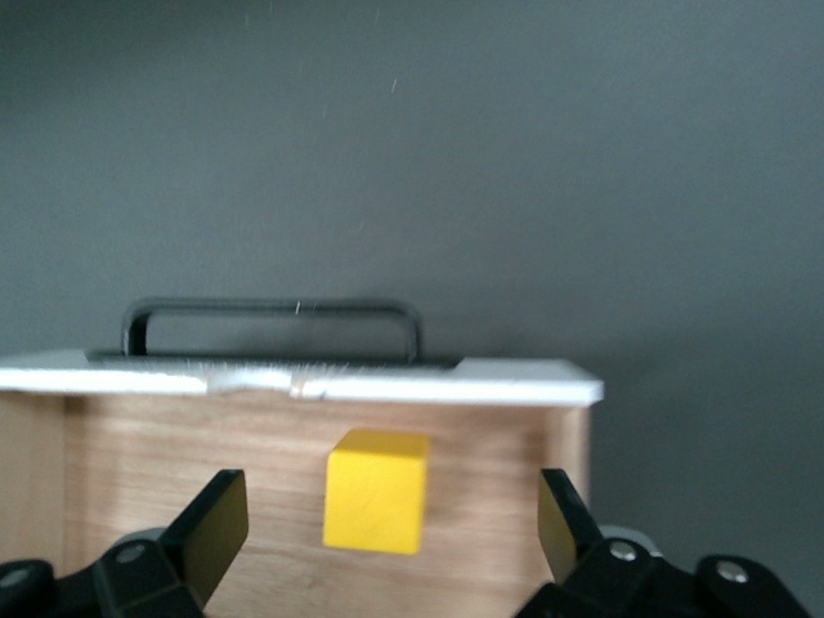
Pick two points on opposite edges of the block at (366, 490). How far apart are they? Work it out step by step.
Actual size ≈ 4.9 cm
Edge pixels: (326, 487), (426, 495)
Size in pixels = √((426 − 326)² + (495 − 487)²) = 100 px
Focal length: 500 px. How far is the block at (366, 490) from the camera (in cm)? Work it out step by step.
Distance = focal length × actual size / size in pixels = 500 × 4.9 / 100 = 24.5 cm
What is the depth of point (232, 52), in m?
0.404
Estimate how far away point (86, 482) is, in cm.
31.1
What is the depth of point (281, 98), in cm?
40.4
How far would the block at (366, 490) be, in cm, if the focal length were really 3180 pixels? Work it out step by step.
Distance = focal length × actual size / size in pixels = 3180 × 4.9 / 100 = 155.8 cm
